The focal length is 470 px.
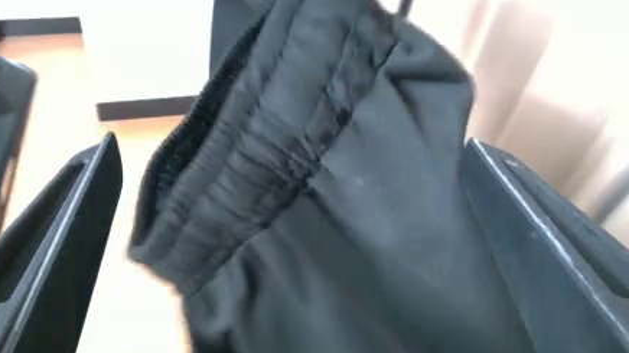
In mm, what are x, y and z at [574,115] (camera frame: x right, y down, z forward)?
(400, -94, 770)

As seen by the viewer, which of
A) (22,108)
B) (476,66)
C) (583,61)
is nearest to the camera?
(22,108)

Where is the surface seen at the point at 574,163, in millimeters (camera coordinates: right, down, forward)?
(408, -21, 786)

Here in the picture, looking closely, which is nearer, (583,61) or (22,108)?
(22,108)

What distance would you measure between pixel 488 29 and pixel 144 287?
3.693 feet

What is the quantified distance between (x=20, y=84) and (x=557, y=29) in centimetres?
78.0

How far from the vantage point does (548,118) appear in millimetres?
814

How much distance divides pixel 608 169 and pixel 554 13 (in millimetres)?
258

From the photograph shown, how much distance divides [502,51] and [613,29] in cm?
22.6

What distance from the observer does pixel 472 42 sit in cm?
98.8

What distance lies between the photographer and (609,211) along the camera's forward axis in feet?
2.307

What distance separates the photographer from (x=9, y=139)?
45.5cm

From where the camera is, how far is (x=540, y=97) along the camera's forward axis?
2.713 ft

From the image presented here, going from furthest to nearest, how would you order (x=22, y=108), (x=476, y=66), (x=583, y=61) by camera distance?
(x=476, y=66) > (x=583, y=61) > (x=22, y=108)

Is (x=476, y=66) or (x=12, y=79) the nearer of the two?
(x=12, y=79)

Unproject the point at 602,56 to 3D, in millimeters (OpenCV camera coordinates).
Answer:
(405, -170, 708)

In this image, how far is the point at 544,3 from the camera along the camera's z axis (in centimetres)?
79.7

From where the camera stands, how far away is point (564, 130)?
2.602ft

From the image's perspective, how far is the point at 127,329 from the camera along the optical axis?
4.136 ft

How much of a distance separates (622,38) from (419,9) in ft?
1.801

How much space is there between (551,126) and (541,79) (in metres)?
0.078

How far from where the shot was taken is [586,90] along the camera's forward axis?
742 millimetres
